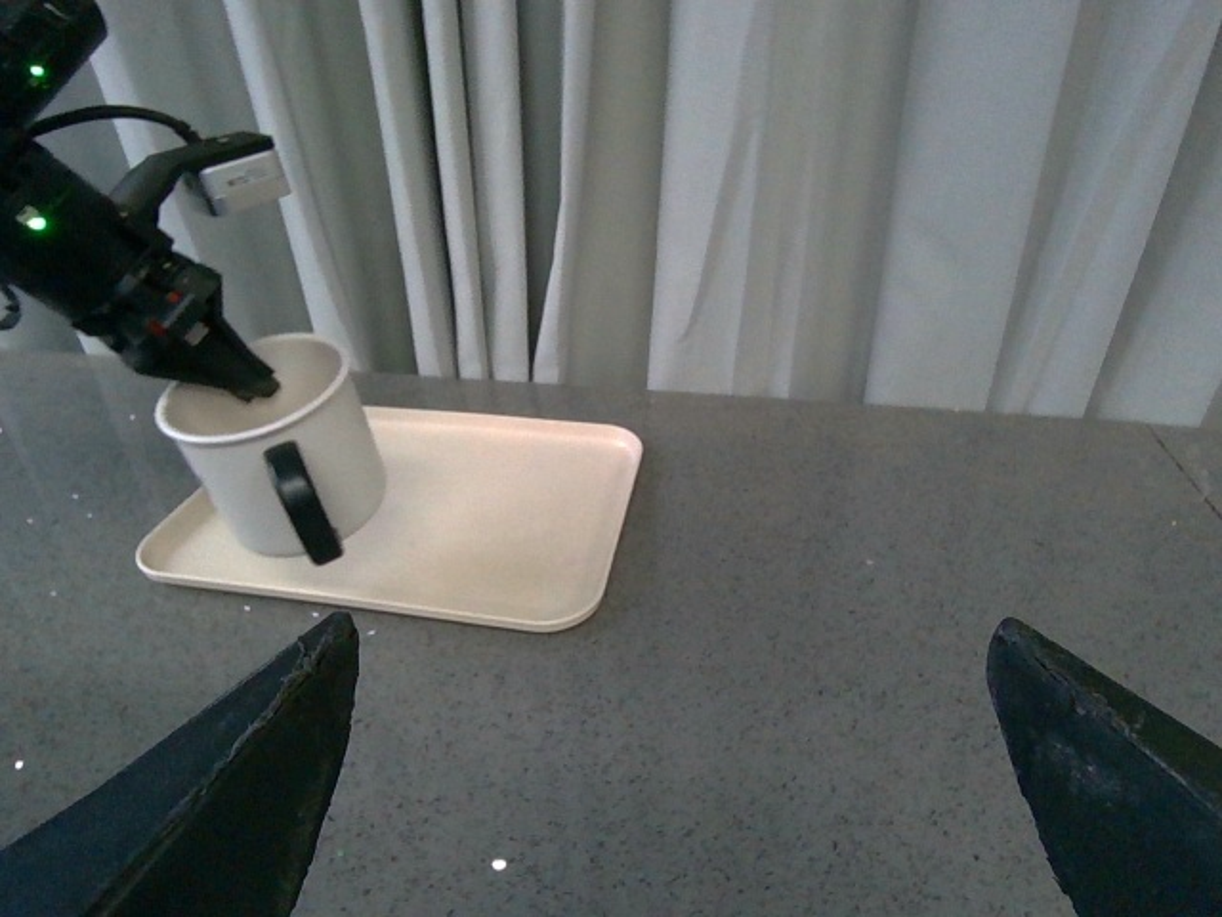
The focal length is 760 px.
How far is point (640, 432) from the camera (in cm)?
62.6
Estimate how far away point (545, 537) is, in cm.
50.7
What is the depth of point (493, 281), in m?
0.657
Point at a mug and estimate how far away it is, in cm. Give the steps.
Position in the image: (291, 469)
Opposite edges: (208, 495), (363, 416)
Apparent size = √((363 − 208)² + (495 − 416)²) = 174 px
True size ≈ 8.9 cm
Distance = focal length × true size ÷ apparent size = 760 × 8.9 ÷ 174 = 38.9 cm
